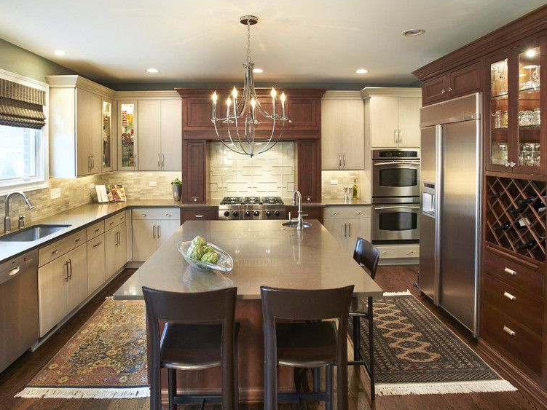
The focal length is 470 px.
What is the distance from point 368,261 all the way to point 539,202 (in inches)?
48.8

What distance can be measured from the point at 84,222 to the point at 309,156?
3.19 meters

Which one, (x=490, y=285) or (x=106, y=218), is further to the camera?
(x=106, y=218)

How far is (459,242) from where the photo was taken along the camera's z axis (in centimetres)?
411

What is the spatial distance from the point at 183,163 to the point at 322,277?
4.29m

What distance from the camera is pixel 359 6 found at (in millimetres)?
3483

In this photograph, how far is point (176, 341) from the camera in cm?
232

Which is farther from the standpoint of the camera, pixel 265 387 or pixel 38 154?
pixel 38 154

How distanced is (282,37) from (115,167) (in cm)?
333

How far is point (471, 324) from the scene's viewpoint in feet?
12.8

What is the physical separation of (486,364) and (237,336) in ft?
6.94

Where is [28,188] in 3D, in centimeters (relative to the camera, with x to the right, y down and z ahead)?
(-243, -17, 461)

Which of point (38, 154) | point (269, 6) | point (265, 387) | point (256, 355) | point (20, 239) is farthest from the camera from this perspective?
point (38, 154)

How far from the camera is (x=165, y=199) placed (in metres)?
6.89

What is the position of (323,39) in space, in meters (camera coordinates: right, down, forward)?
(0.47, -1.56, 4.43)

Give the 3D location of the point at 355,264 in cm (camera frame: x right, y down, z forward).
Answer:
(50, 36, 287)

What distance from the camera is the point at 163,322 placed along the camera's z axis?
2.86 meters

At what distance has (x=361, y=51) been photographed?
4.96 metres

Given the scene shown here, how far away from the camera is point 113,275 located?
5790mm

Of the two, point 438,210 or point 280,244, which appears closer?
point 280,244

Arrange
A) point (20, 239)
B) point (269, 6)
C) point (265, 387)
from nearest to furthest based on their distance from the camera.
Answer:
point (265, 387)
point (269, 6)
point (20, 239)

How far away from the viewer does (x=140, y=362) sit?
3452 mm

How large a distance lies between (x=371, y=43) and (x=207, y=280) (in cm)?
319
